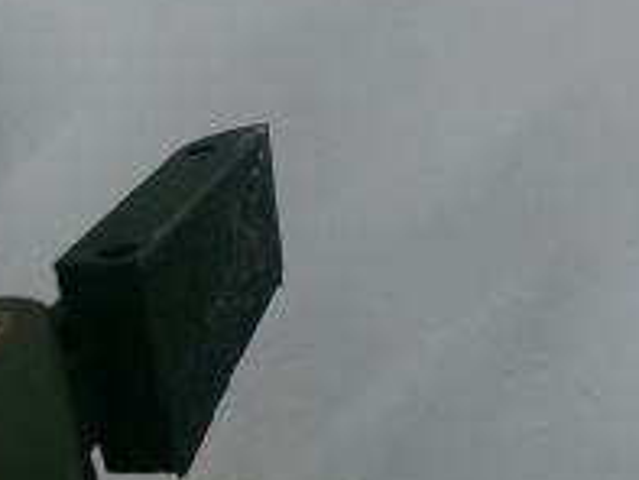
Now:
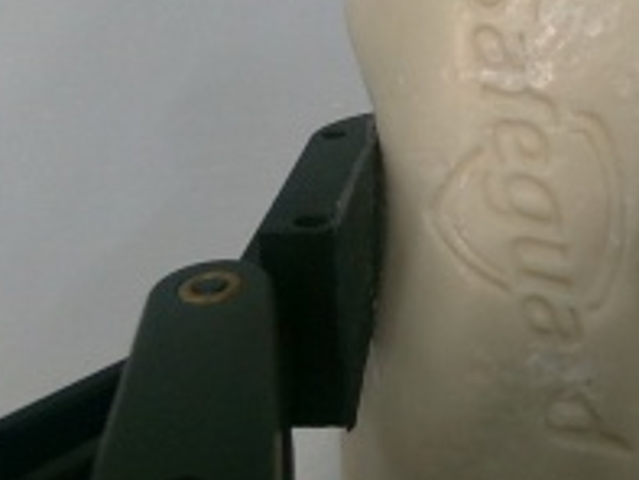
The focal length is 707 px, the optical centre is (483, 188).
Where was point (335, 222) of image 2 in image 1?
on the gripper
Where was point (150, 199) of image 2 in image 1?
out of view
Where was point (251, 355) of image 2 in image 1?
on the gripper
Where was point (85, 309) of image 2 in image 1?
out of view
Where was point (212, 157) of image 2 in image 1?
out of view
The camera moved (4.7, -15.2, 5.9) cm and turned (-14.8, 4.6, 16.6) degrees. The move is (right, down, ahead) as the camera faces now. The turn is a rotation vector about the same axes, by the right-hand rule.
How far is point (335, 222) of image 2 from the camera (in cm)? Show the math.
Match in image 1: it moves with the camera, so can't triangulate
Estimated depth ≈ 7.3 cm
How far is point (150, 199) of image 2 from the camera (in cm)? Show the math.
Match in image 1: out of view, so can't triangulate
Estimated depth ≈ 15.0 cm
